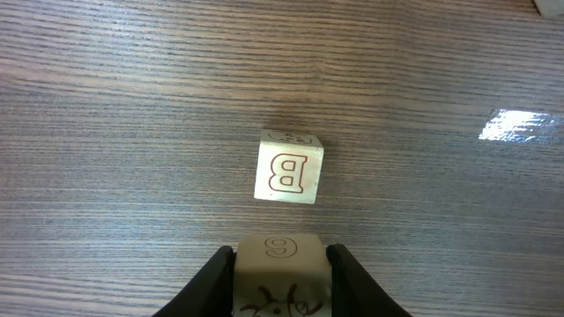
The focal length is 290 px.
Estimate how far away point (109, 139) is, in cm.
15.9
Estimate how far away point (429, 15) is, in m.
0.145
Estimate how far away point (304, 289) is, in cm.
7.9
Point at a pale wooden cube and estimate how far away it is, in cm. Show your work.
Position in the image: (283, 267)
Edge pixels: (234, 275), (330, 275)
Apparent span = 330 - 234 = 96 px
True span ~ 2.7 cm
Distance from the camera = focal length * true span / apparent span = 290 * 2.7 / 96 = 8.2 cm
